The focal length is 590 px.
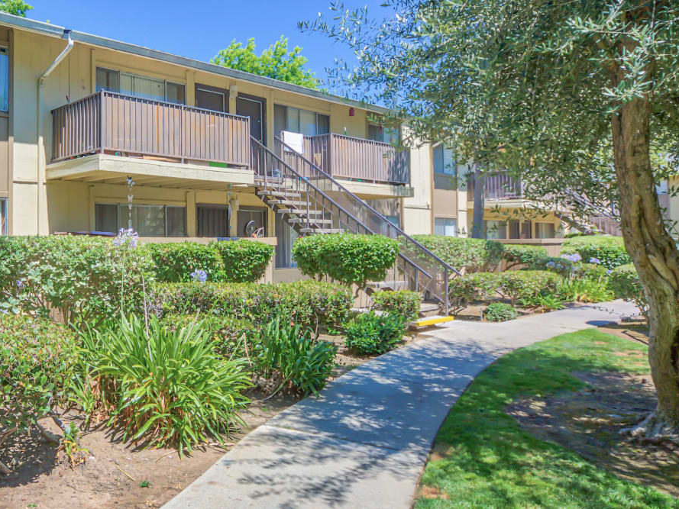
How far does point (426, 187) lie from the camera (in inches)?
869

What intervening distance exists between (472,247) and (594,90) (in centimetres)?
1328

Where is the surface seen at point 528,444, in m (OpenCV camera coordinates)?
(1.71, 1.72, 5.33)

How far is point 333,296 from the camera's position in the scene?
841 cm

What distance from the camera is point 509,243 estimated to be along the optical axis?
74.8 ft

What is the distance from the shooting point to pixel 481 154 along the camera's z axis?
644 cm

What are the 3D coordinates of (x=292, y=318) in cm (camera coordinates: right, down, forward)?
(-66, 90, 825)

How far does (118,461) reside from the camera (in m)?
4.72

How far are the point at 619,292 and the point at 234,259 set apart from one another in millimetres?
7437

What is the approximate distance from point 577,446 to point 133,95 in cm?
1248

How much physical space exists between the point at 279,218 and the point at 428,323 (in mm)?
7702

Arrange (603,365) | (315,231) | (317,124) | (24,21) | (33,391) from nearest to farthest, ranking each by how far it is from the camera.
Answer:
(33,391), (603,365), (24,21), (315,231), (317,124)

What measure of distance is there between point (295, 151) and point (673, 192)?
11.4 metres

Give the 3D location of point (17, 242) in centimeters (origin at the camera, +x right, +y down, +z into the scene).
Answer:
(-374, -14, 675)

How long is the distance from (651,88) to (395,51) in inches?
119

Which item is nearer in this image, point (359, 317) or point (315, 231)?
point (359, 317)

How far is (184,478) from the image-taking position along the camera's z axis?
4502mm

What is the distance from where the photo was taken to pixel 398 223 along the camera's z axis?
20549 mm

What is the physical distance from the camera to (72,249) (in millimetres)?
6887

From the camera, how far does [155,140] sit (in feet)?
39.5

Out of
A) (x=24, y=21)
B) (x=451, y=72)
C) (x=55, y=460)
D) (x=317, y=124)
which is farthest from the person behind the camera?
(x=317, y=124)

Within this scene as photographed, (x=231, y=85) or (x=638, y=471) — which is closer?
(x=638, y=471)
